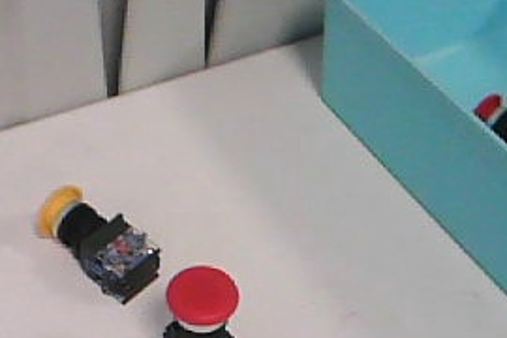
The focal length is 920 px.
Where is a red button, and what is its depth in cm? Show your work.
Location: (201, 293)
Edges: (168, 296), (239, 296)
Size in pixels = 239 - 168 = 71 px
Real size ≈ 3.6 cm
Depth = focal length × real size / size in pixels = 920 × 3.6 / 71 = 46.6 cm
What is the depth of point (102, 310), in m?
0.552
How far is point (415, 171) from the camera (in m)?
0.615
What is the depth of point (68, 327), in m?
0.543
